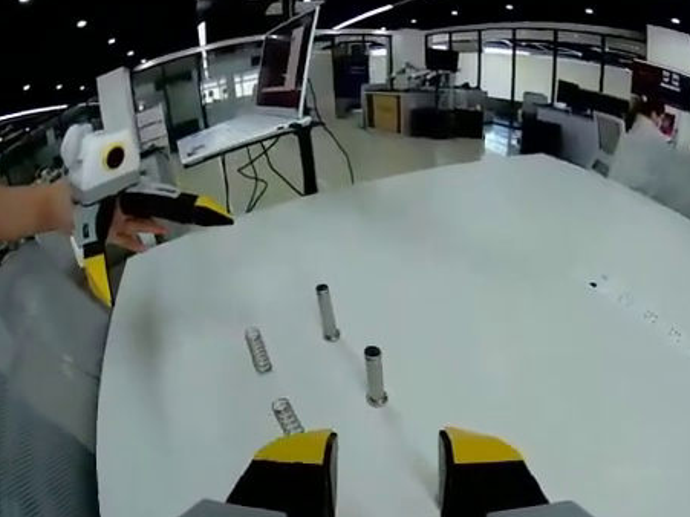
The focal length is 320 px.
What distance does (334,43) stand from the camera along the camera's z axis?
4.695 meters

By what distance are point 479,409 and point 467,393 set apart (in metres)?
0.018

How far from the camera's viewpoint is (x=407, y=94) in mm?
4335

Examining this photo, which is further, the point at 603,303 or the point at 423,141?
the point at 423,141

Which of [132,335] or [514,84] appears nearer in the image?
[132,335]

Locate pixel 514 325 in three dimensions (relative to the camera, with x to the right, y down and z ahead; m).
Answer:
(0.169, 0.064, 0.286)

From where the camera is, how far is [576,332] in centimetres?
26.2

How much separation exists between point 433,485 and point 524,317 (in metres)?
0.201

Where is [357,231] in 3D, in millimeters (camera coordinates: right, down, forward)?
(18, -41, 489)

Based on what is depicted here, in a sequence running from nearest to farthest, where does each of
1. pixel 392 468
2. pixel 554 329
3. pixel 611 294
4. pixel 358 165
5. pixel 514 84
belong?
pixel 392 468 < pixel 554 329 < pixel 611 294 < pixel 358 165 < pixel 514 84

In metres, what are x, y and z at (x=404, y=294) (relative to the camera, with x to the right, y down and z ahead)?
(0.065, 0.039, 0.349)

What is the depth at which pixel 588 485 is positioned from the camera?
0.441ft

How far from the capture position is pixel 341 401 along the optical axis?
24.0 cm

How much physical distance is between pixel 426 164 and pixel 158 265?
3.330 metres

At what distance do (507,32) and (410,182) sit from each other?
18.177 ft

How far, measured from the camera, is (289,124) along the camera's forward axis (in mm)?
579

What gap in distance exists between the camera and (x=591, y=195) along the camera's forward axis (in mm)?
598

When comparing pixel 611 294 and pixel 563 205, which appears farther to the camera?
pixel 563 205

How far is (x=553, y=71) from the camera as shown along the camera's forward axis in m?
3.626

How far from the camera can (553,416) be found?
7.57 inches

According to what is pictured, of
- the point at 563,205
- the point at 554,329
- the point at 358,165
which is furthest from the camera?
the point at 358,165

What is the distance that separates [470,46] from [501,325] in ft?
19.975

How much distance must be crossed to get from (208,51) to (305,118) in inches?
202.96
